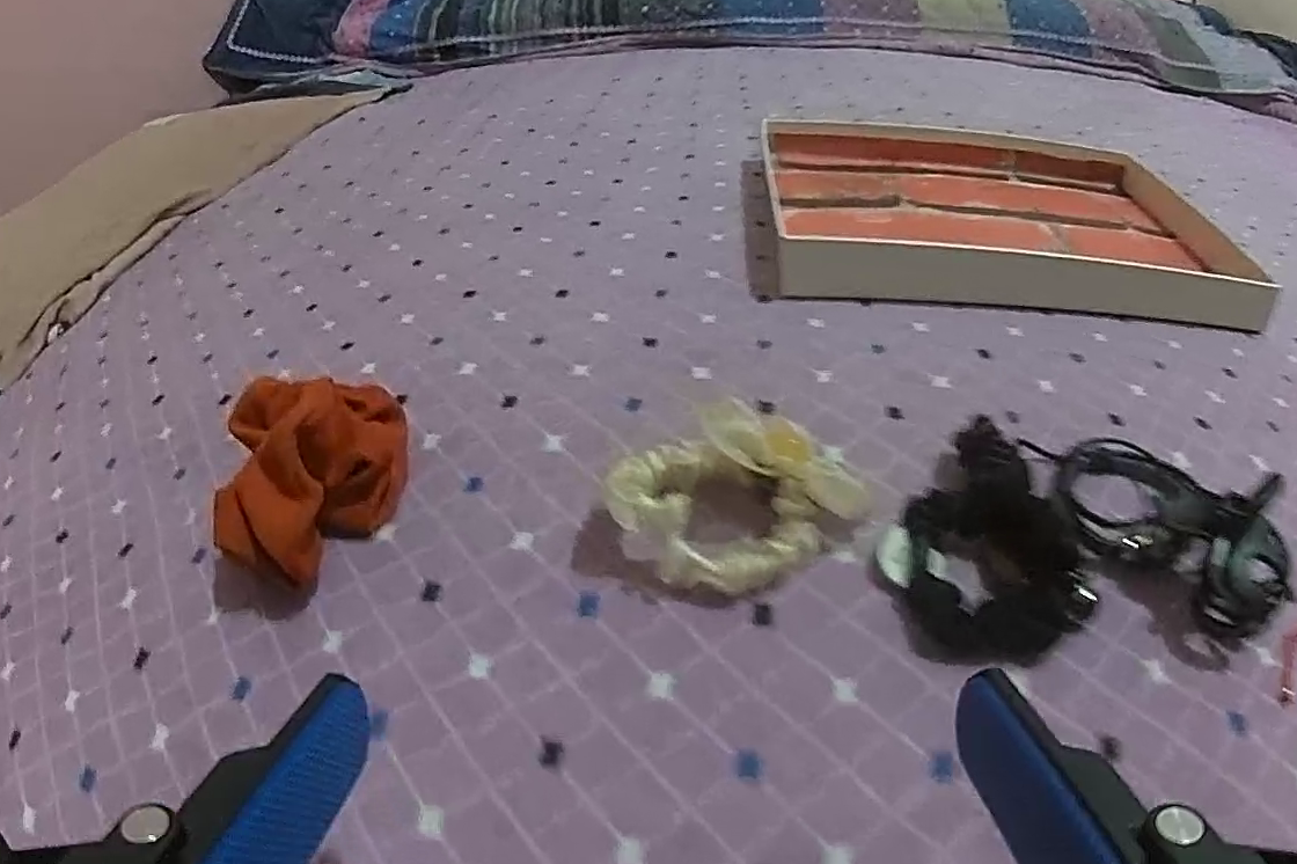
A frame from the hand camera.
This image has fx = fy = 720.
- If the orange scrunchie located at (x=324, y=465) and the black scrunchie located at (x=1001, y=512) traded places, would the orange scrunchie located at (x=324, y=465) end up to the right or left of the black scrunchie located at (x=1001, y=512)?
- Right
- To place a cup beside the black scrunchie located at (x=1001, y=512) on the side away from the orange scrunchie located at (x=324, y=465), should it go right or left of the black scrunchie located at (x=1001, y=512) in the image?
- Right
